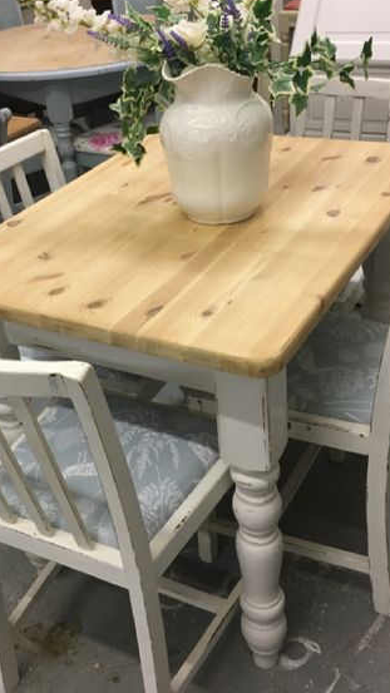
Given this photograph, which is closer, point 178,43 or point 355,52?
point 178,43

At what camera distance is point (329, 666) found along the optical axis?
57.5 inches

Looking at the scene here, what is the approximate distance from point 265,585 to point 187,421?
304mm

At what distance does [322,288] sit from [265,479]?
300 millimetres

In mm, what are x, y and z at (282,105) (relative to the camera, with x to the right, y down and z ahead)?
(324, -890, 2952)

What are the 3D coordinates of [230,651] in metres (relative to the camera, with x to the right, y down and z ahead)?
(0.07, 0.57, 1.51)

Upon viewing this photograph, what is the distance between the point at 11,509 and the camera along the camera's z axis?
3.99ft

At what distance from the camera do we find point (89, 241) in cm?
139

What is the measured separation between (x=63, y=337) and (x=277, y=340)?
376 mm

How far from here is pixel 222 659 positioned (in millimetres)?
1491

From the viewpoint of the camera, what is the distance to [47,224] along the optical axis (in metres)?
1.47

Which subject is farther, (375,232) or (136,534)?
(375,232)

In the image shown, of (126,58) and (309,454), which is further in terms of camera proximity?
(309,454)

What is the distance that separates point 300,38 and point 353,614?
4.97 feet

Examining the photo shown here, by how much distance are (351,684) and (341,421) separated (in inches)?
18.6

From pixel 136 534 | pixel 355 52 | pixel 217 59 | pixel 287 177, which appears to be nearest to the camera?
pixel 136 534

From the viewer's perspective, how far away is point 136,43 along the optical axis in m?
1.28

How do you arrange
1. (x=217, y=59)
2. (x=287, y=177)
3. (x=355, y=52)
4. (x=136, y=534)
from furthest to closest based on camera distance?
1. (x=355, y=52)
2. (x=287, y=177)
3. (x=217, y=59)
4. (x=136, y=534)

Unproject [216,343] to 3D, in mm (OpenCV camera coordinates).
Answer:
(28, -3, 1073)

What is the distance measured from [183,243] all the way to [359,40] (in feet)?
3.77

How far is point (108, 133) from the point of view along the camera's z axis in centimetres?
282

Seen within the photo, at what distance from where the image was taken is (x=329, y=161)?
1.62 metres

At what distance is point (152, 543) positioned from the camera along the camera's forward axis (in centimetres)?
116
